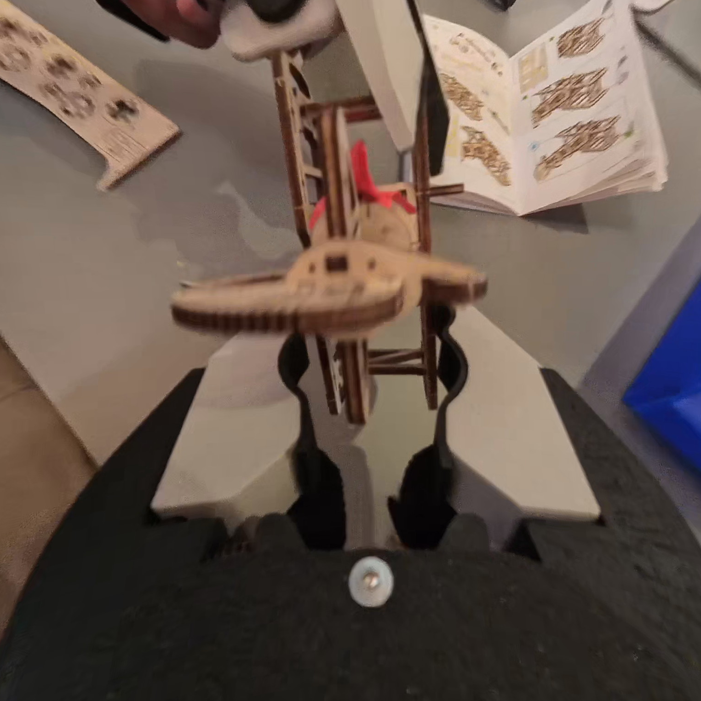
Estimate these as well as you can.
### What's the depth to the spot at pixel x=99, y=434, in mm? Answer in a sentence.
The distance between the lens and the spot at pixel x=99, y=434 is 204 mm.

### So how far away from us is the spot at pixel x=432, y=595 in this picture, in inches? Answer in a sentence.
In this image, the depth of the spot at pixel x=432, y=595 is roughly 2.0 in.

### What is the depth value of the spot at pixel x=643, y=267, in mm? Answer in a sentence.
The spot at pixel x=643, y=267 appears at a camera distance of 261 mm.

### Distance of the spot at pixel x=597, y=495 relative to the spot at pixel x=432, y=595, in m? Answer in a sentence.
distance from the spot at pixel x=432, y=595 to the spot at pixel x=597, y=495 is roughly 0.035 m

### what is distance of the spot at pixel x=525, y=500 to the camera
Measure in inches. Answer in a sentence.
The distance between the lens and the spot at pixel x=525, y=500 is 2.5 in.

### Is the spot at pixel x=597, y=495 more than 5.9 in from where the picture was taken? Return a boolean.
False

